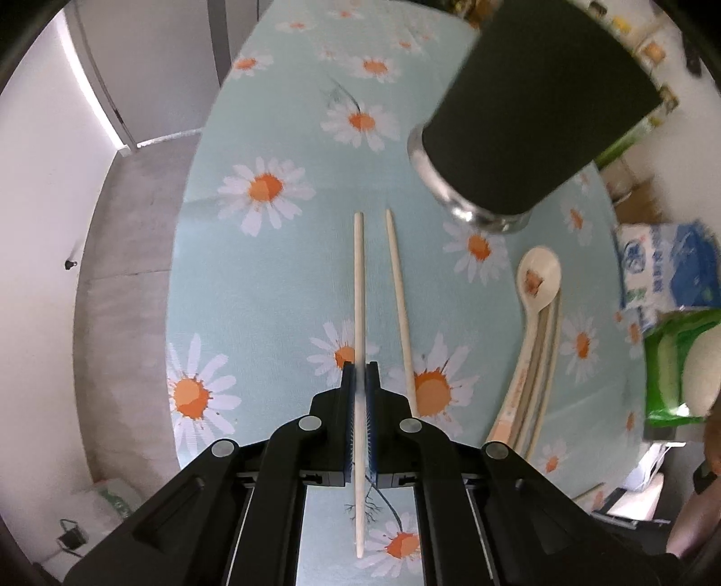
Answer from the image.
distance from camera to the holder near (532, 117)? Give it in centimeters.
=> 9.7
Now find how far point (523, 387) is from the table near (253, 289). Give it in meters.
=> 0.183
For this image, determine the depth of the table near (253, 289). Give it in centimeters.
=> 14.5
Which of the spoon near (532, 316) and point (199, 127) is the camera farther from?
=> point (199, 127)
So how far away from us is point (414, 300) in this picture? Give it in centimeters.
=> 16.1
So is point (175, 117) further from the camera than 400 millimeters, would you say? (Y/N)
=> Y
